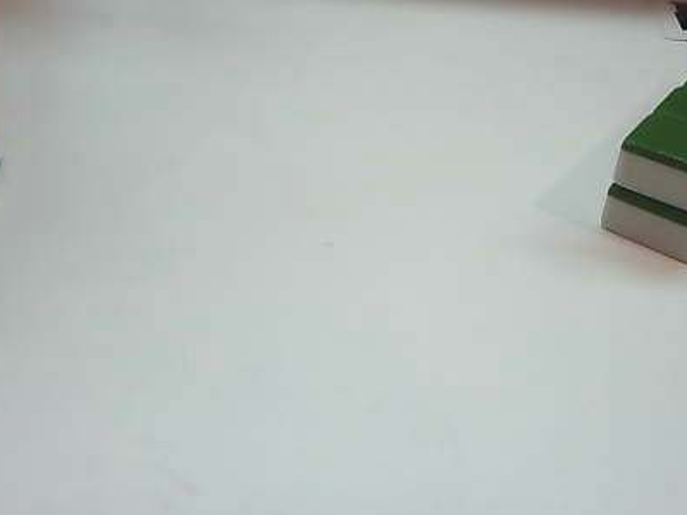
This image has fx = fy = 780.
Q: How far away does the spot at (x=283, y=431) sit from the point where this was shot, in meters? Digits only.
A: 0.253
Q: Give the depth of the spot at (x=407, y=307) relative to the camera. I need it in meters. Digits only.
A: 0.298
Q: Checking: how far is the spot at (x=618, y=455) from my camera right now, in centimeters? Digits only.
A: 24.5
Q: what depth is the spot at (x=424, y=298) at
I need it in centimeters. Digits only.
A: 30.2
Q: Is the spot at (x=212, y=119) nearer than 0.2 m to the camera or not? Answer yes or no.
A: no
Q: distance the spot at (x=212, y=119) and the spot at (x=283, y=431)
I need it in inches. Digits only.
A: 8.1
